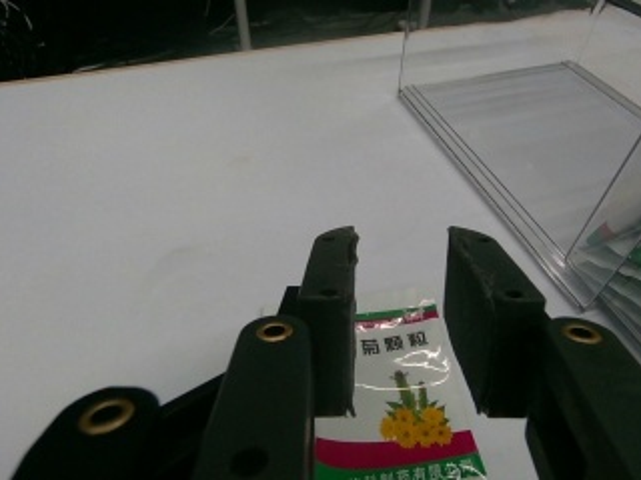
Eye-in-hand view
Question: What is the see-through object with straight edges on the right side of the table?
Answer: It is a clear plastic box or container.

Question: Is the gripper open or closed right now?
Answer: It is open.

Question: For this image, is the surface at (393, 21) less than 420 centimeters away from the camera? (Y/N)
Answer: Y

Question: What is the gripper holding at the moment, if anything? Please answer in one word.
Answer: Nothing.

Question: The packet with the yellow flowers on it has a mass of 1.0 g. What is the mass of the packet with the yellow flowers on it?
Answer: The packet with the yellow flowers has a mass of 1.0 g.

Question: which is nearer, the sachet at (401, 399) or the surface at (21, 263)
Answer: The sachet at (401, 399), it seems.

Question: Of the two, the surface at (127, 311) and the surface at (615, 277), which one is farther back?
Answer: The surface at (127, 311).

